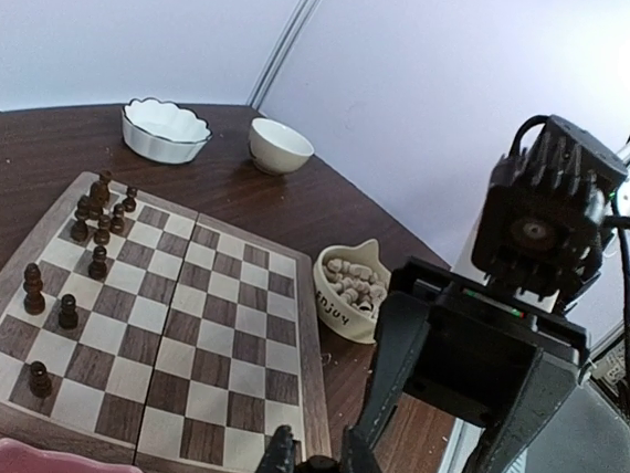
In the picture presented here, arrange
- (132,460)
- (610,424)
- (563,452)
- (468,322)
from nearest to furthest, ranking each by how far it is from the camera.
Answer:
(468,322) < (132,460) < (563,452) < (610,424)

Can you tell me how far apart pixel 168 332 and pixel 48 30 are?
482mm

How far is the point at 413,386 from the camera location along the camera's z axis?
0.566 feet

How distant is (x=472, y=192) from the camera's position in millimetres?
718

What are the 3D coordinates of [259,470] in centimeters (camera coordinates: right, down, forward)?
(-1.2, 5.0, 6.8)

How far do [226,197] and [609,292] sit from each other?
77.3 cm

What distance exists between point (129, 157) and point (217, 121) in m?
0.276

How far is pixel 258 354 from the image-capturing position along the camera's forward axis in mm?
298

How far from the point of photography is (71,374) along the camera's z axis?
0.198 m

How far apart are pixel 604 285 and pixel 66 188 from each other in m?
0.940

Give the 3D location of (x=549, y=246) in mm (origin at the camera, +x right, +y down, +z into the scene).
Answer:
(71, 3, 98)

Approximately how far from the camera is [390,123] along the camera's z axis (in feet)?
2.554

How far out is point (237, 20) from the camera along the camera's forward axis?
68.5cm

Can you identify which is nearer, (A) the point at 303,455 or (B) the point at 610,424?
(A) the point at 303,455

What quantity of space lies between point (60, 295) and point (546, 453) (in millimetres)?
610

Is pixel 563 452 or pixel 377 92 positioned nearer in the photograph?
pixel 563 452

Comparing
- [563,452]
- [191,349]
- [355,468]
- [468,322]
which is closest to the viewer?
[355,468]

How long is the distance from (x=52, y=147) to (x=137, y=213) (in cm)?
18.7

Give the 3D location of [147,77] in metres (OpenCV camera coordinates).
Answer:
(-0.314, -0.300, 0.610)

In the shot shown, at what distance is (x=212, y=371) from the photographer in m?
0.261

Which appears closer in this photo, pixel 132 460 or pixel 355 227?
pixel 132 460

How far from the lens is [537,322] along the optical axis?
14.2 cm

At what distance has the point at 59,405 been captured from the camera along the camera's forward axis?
17.8cm
